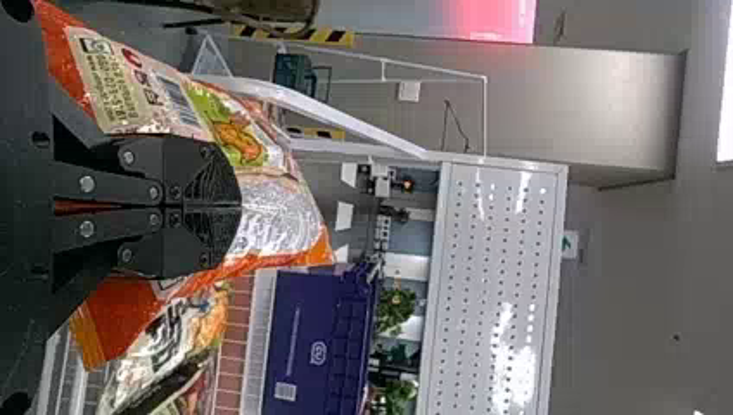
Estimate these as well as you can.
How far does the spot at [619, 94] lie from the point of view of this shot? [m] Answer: around 2.105 metres
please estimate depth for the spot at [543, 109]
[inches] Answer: around 84.5 inches
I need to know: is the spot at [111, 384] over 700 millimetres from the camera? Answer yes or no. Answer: no
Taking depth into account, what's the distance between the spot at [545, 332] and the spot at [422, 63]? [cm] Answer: around 198.3 centimetres
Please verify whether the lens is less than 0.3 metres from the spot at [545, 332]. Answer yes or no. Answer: no
